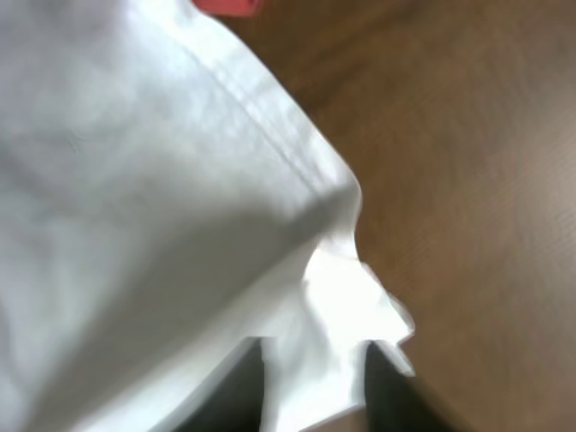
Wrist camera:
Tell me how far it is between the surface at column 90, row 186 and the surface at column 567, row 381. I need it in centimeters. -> approximately 24.6 cm
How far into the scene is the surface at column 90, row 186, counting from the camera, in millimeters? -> approximately 193 mm
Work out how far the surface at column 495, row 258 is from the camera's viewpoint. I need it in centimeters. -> approximately 16.8 cm
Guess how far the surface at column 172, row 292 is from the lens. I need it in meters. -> approximately 0.199 m
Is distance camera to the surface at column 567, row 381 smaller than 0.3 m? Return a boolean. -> true
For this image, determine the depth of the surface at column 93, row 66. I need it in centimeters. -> approximately 17.9 cm
